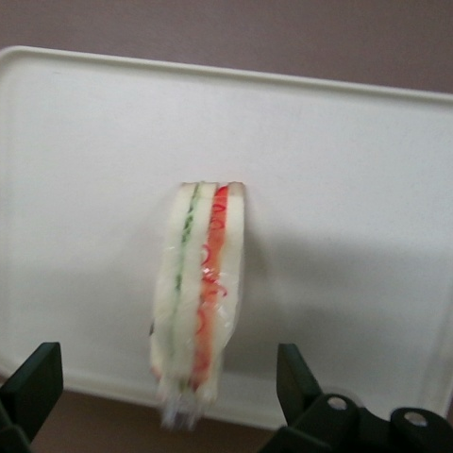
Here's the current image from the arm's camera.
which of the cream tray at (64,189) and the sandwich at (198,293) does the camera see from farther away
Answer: the cream tray
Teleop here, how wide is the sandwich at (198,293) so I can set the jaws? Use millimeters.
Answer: 51 mm
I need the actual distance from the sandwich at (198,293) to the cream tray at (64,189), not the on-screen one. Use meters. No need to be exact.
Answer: 0.15 m
